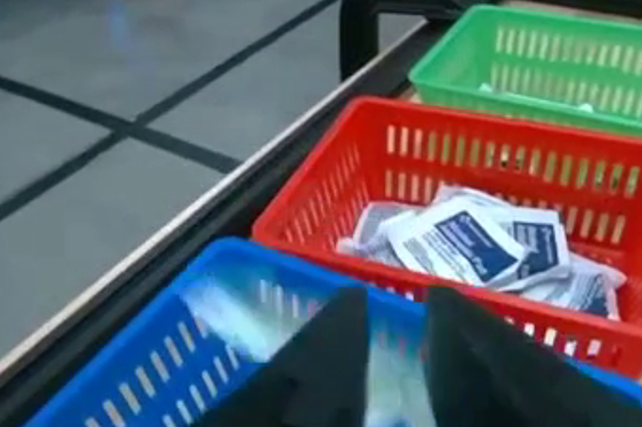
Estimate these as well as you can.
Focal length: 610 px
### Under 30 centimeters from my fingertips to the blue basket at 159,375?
Yes.

